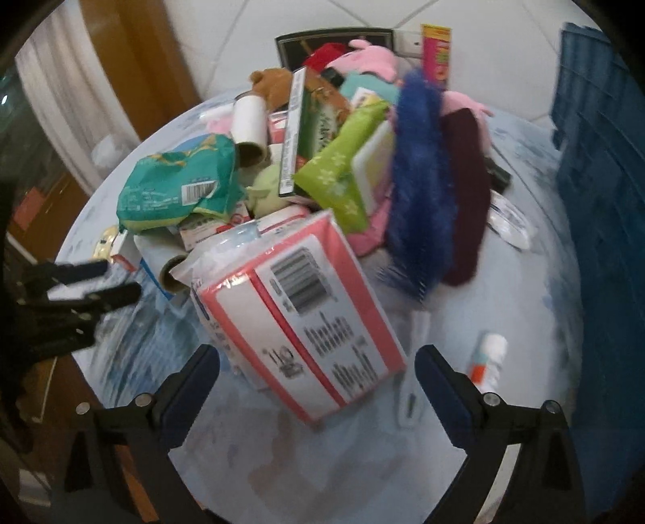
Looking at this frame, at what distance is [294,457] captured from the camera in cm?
15.7

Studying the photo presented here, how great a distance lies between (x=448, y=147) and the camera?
200 millimetres

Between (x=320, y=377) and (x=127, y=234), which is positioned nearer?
(x=320, y=377)

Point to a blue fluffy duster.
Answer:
(423,181)

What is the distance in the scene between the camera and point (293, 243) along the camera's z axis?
0.409ft

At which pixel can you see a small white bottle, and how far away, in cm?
[488, 358], 15.3 cm

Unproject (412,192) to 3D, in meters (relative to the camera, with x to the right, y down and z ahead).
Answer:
(0.082, -0.071, 0.196)

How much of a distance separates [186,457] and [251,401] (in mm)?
95

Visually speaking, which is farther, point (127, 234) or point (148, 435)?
point (127, 234)

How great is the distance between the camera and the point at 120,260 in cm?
24.1

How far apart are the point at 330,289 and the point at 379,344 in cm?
5.0

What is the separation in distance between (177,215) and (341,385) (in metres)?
0.19

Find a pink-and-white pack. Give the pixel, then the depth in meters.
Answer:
(306, 314), 0.131 meters

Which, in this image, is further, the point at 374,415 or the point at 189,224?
the point at 189,224

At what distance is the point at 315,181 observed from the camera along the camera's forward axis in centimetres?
17.1

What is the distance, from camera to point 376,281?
21.9 centimetres

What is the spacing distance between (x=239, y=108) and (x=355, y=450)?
0.38 metres

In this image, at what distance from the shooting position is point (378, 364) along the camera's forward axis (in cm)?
15.0

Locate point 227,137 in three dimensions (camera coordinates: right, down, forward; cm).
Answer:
(-8.6, -13.0, 19.9)

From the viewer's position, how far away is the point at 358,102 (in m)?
0.24

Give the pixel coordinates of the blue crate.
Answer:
[597, 201]
